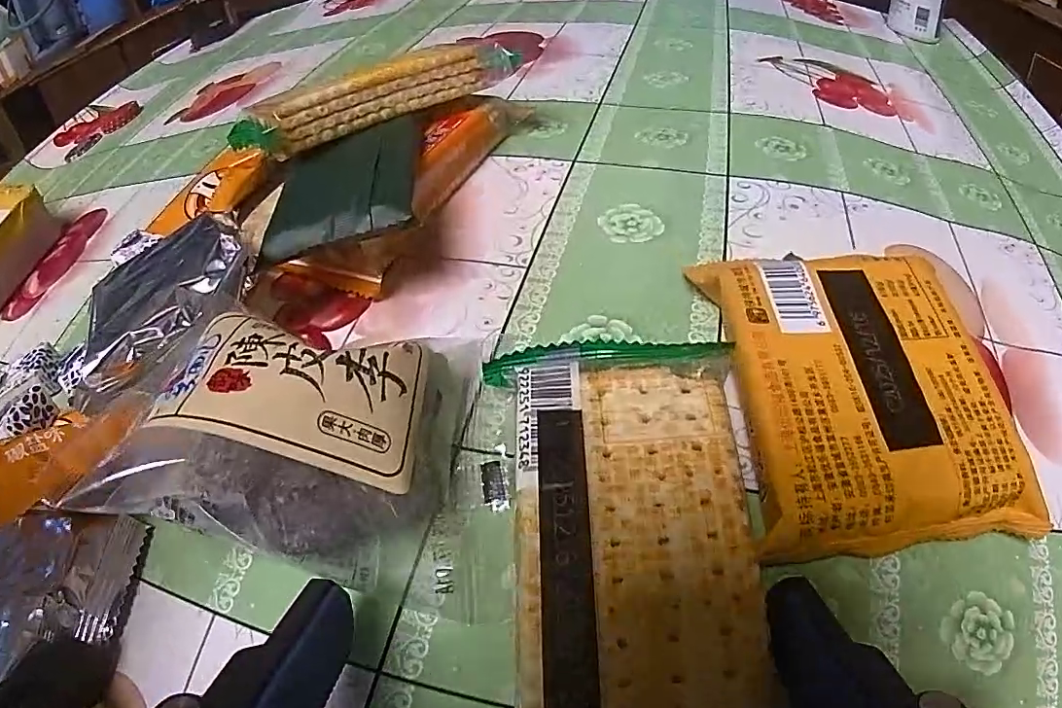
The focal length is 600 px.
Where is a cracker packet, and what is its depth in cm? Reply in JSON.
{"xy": [644, 644], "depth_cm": 10.0}
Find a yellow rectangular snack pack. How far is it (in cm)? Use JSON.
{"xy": [881, 428], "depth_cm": 12.0}
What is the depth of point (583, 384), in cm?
13.2
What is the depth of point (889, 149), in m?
0.227
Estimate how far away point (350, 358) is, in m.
0.123
